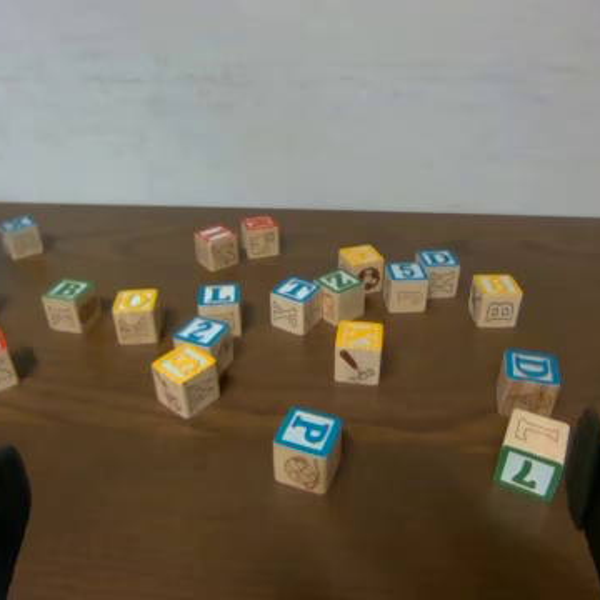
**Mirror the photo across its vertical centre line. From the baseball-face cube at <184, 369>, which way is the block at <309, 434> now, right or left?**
Left

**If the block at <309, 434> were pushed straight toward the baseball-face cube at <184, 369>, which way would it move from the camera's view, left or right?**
Left

